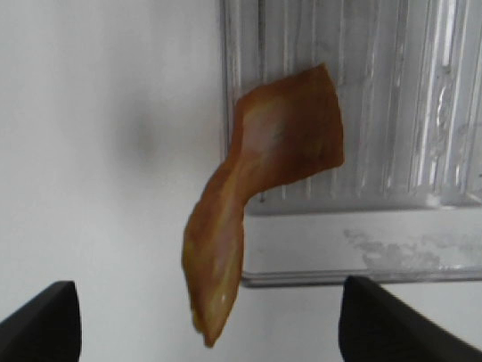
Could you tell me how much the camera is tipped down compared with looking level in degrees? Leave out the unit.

74

